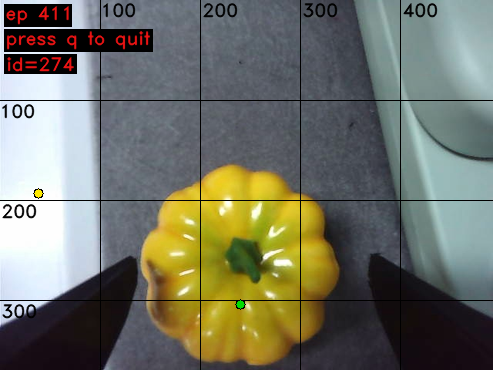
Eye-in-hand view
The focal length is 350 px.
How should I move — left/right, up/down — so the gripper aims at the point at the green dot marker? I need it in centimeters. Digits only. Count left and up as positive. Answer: (0.5, -0.5)
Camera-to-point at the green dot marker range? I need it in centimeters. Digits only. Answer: 11.3
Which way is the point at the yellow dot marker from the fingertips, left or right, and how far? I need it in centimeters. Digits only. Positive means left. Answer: 11.4
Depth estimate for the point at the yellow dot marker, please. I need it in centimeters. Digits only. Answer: 18.5
